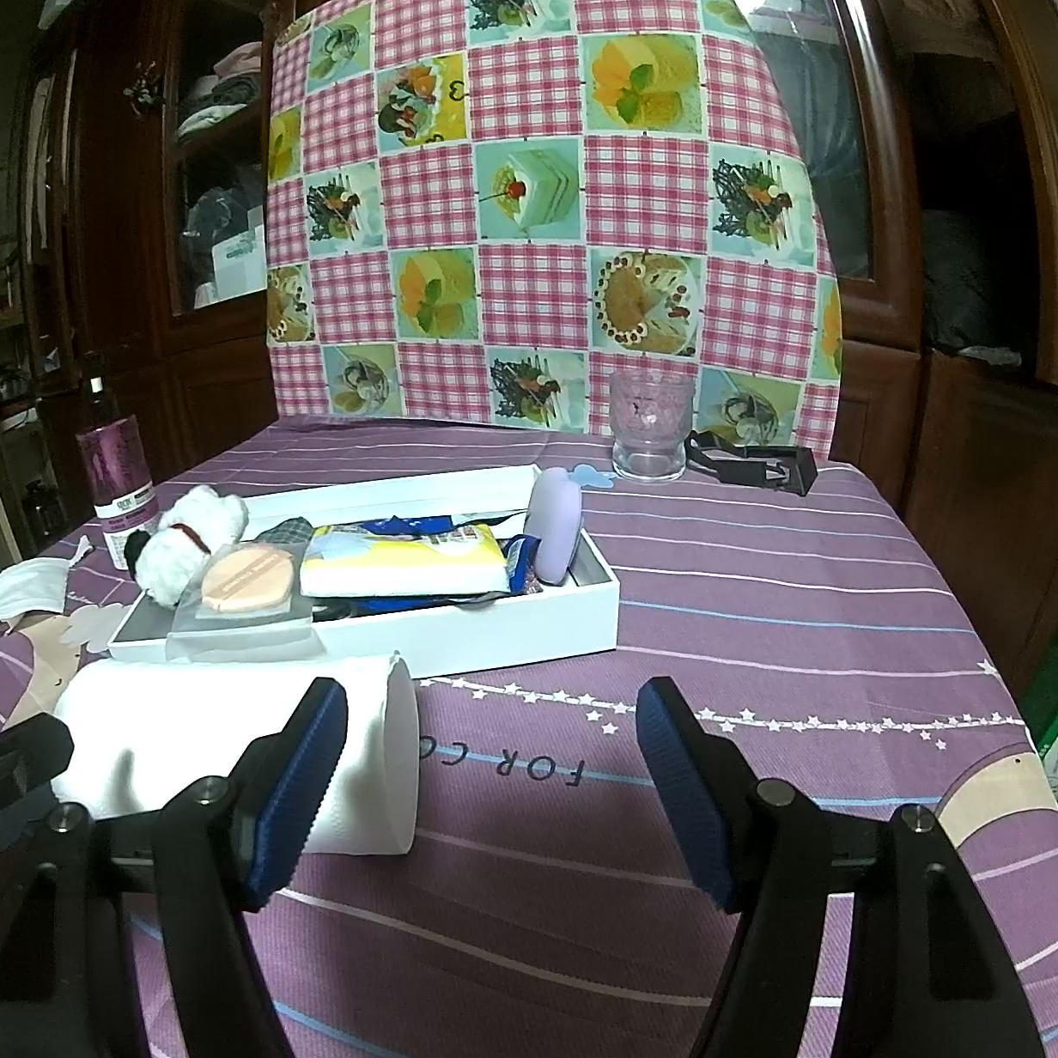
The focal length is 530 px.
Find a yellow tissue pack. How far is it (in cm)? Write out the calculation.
Pixel: (349, 561)
Edge pixels: (303, 562), (504, 557)
Size in the image = √((504 - 303)² + (562 - 557)²) = 201 px
True size ≈ 9.7 cm
Depth = focal length × true size / size in the image = 530 × 9.7 / 201 = 25.6 cm
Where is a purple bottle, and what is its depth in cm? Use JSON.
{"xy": [111, 444], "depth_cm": 32.6}
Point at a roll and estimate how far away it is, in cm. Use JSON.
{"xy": [149, 727], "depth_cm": 14.6}
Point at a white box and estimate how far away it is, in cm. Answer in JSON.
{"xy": [574, 619], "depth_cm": 24.8}
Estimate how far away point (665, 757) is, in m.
0.092
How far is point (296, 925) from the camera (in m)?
0.137
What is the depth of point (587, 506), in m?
0.431
